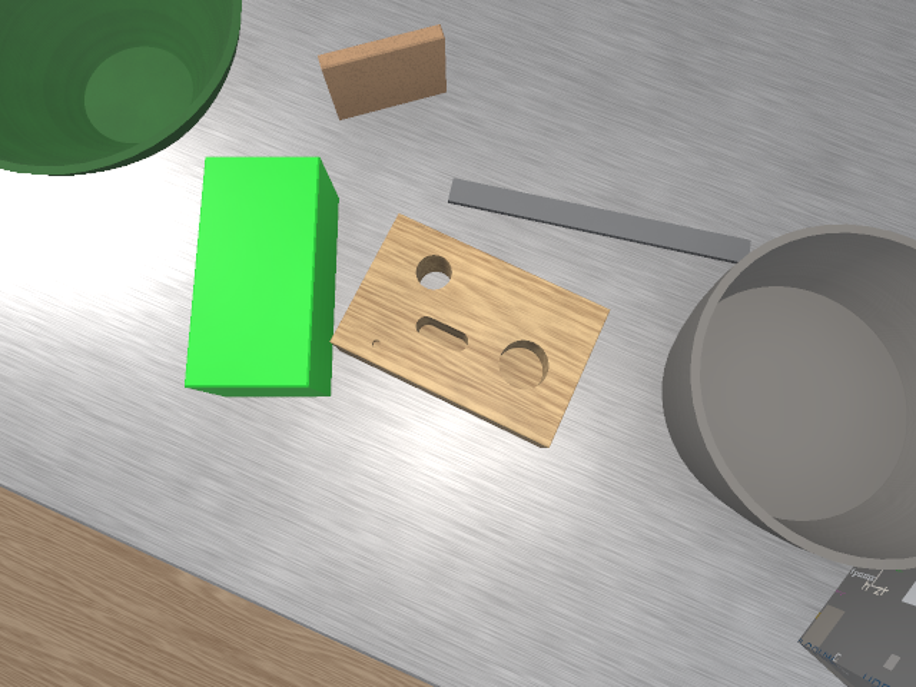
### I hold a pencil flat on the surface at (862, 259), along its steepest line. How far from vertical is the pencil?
Approximately 8°

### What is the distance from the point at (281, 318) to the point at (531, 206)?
Approximately 14.7 centimetres

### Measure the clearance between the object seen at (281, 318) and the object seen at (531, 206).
Approximately 6.0 centimetres

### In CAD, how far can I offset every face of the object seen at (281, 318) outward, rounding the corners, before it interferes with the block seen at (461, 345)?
Approximately 0.4 centimetres

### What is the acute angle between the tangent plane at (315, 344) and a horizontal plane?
Approximately 88°

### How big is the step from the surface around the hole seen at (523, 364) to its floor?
Approximately 2.0 centimetres

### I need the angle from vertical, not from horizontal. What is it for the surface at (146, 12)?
Approximately 43°

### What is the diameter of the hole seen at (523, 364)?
Approximately 2.4 centimetres

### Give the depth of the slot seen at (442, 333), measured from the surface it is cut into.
Approximately 1.9 centimetres

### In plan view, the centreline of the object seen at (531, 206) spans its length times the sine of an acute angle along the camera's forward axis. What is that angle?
Approximately 13°

